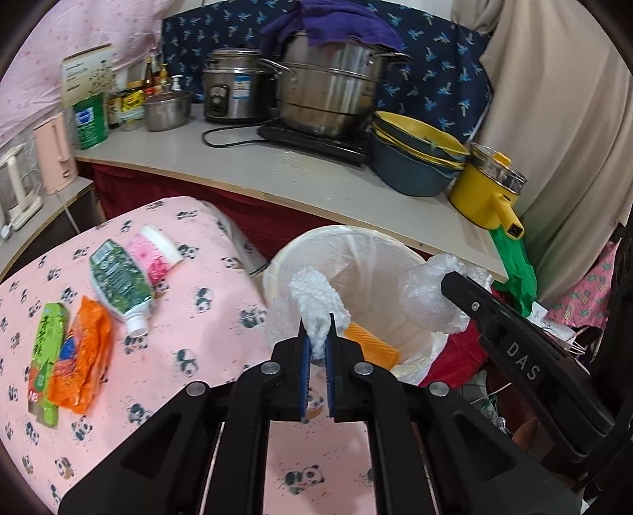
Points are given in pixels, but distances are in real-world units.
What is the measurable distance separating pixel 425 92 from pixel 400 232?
597mm

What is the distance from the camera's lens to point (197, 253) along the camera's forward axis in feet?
1.021

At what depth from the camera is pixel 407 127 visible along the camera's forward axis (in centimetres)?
54.6

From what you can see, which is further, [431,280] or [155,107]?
[155,107]

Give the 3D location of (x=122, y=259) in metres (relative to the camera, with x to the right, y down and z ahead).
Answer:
(-0.242, 0.003, 0.231)

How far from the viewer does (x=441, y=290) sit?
0.152 meters

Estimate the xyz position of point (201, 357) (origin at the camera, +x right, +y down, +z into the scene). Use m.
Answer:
(-0.121, 0.106, 0.220)

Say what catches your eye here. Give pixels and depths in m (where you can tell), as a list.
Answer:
- green printed carton (46, 357)
- crumpled orange plastic wrapper (83, 357)
- translucent white bag (276, 261): 0.312 m
- pale countertop (237, 166): 0.455 m
- white cap (137, 323): 0.202 m
- pink panda-print cloth (190, 357): 0.217 m

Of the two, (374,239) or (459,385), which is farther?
(459,385)

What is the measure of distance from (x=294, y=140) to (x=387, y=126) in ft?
0.730

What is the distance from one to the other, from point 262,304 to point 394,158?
0.383 meters

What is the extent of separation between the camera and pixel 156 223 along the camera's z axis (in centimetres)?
33.8

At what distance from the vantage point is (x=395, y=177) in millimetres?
484

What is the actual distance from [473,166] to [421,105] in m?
0.358

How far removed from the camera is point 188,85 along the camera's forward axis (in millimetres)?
831

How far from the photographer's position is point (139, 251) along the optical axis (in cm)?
25.0

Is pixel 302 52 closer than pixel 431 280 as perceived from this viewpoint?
No

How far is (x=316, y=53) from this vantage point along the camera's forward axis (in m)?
0.384
